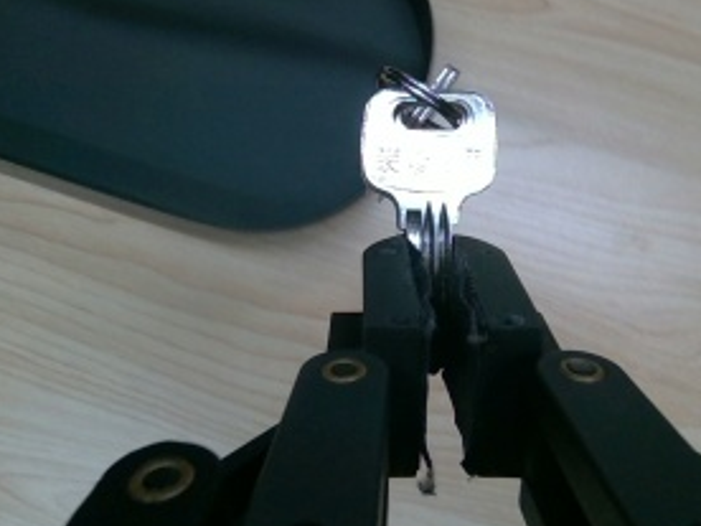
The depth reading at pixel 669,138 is ten inches.
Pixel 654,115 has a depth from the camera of ten inches.
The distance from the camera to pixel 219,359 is ten inches.
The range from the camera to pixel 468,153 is four inches.
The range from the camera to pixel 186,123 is ten inches.
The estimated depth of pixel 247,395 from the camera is ten inches.
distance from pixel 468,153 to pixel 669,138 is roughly eight inches
